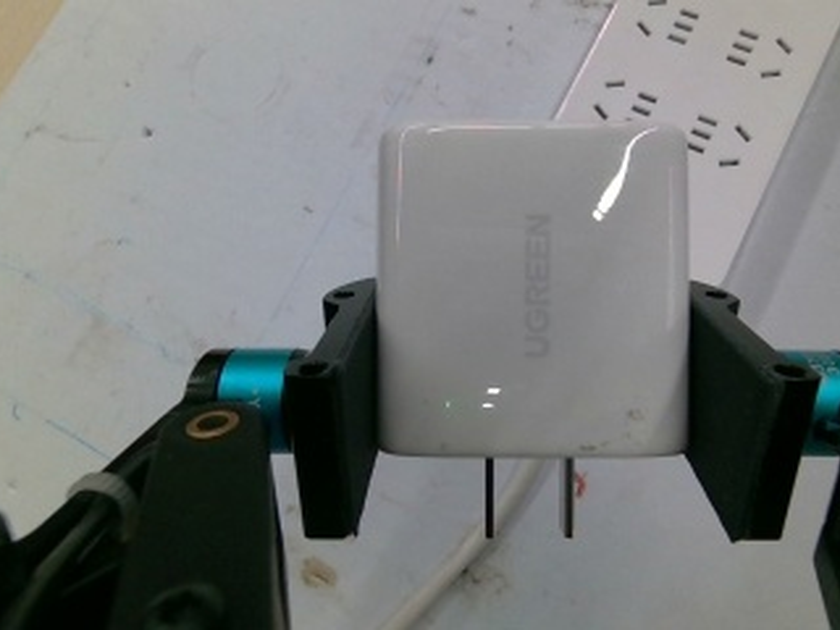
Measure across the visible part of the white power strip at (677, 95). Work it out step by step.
True size ~ 8.4 cm
Endpoints: (590, 56), (783, 144)
Size in pixels = sqrt((783 - 590)**2 + (144 - 56)**2) = 212 px
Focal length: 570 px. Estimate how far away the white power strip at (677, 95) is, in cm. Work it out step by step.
Distance = focal length * true size / size in pixels = 570 * 8.4 / 212 = 22.6 cm
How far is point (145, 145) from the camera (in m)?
0.290
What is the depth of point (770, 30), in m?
0.229
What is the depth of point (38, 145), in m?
0.299
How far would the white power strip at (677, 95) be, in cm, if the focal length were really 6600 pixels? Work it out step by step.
Distance = focal length * true size / size in pixels = 6600 * 8.4 / 212 = 261.5 cm
